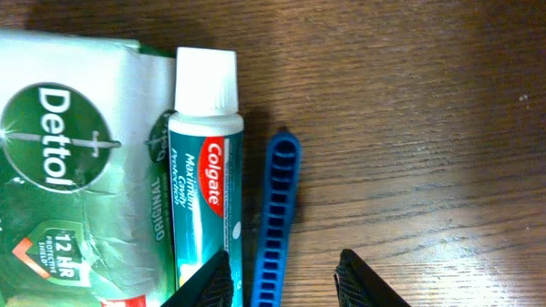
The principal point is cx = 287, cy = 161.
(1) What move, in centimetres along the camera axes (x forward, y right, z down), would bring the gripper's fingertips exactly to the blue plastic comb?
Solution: [0.5, 0.0, -3.7]
